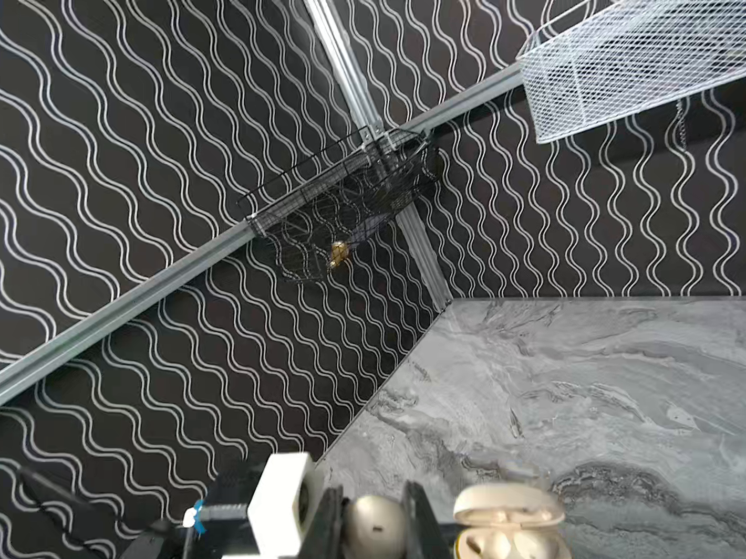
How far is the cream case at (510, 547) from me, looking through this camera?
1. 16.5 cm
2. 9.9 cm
1
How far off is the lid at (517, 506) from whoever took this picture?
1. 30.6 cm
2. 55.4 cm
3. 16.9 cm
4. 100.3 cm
3
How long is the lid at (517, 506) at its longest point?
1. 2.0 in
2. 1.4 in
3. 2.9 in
1
